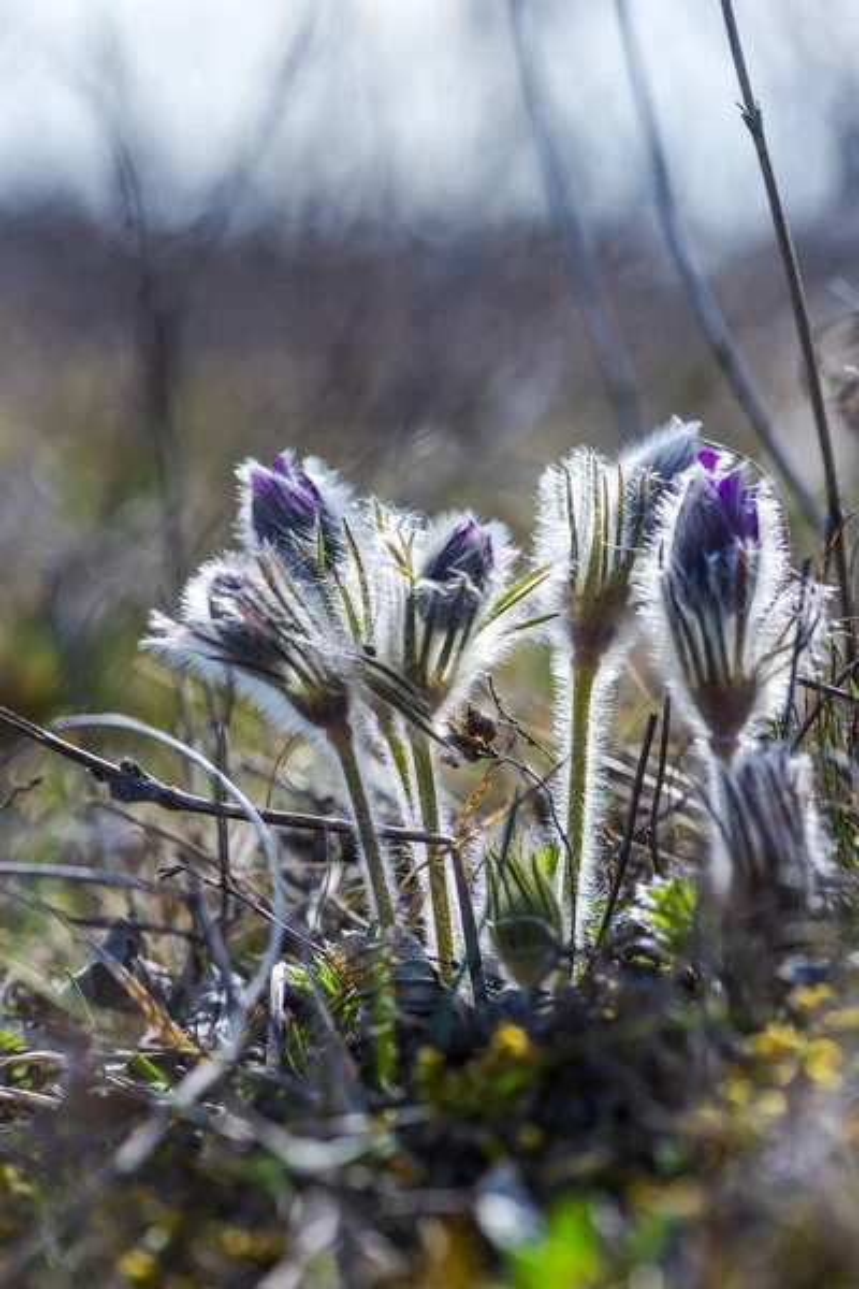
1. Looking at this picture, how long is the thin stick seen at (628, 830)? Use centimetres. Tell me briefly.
around 4.9 cm
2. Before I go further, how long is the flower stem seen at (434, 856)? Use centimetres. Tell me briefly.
5.2 cm or so.
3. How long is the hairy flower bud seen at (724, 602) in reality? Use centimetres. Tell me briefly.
5.5 cm, roughly.
